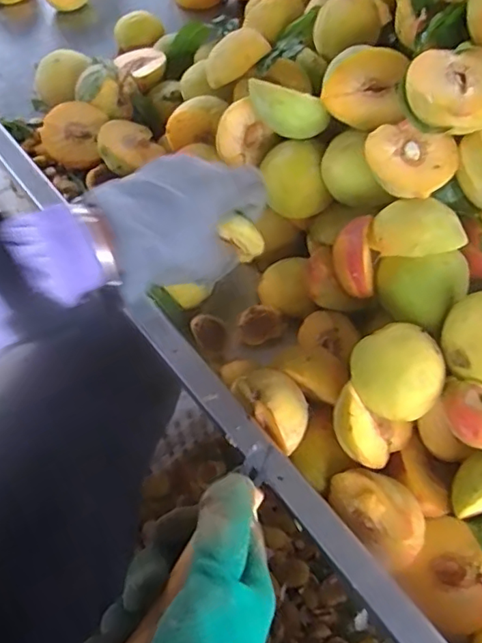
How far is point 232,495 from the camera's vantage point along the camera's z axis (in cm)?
28.5

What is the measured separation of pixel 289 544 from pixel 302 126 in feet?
1.582

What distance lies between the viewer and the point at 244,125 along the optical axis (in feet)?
1.484

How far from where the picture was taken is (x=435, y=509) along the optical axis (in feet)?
1.168

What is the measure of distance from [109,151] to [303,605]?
0.506m

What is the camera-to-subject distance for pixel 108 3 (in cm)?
69.4

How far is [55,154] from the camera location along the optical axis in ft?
1.712

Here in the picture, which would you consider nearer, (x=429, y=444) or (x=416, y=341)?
(x=416, y=341)

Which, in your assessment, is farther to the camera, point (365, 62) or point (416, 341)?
point (365, 62)

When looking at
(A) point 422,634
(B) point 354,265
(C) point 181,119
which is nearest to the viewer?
(A) point 422,634

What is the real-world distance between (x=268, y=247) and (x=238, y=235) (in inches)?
3.05

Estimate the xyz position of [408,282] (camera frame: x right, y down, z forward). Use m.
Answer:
(0.115, -0.027, 0.370)

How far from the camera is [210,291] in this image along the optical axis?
471 millimetres

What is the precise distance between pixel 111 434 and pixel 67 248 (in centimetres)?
23.0

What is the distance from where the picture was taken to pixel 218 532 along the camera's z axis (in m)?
0.272

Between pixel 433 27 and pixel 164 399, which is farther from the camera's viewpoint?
pixel 164 399

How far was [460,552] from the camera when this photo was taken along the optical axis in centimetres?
34.3

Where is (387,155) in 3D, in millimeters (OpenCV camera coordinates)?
(98, -111, 362)

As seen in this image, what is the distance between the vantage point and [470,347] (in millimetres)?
331

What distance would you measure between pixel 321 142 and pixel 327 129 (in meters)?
0.012

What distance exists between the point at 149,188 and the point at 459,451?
270 mm

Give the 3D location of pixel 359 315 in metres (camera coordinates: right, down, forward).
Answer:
(0.091, -0.005, 0.416)

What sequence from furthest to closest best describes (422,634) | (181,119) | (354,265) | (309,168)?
(181,119) > (309,168) > (354,265) > (422,634)
